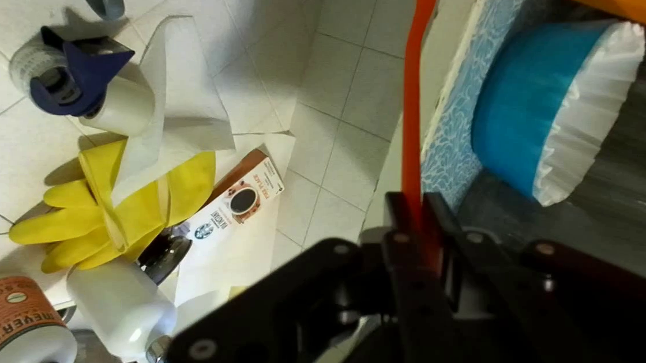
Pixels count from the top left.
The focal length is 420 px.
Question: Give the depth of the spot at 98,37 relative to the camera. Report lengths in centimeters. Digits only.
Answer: 42.6

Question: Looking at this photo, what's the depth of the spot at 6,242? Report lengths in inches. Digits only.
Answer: 17.6

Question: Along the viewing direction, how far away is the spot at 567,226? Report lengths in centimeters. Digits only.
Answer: 31.8

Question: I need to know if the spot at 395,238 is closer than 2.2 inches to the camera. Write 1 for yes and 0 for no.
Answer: 0

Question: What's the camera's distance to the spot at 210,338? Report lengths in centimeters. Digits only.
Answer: 8.8

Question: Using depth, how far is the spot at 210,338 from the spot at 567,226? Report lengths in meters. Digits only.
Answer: 0.312

